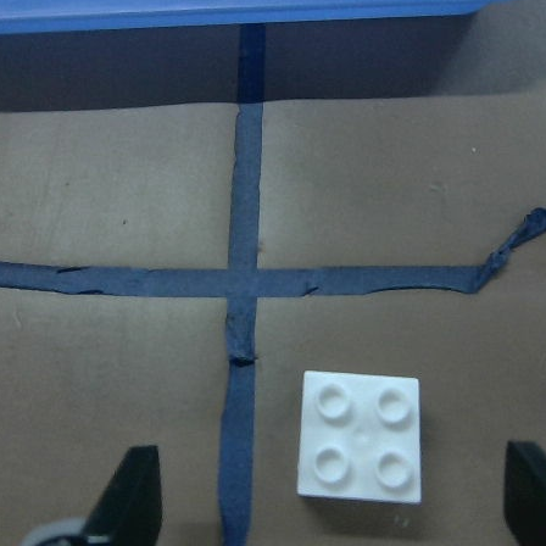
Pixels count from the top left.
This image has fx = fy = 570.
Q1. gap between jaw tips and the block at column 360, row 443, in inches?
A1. 0.6 inches

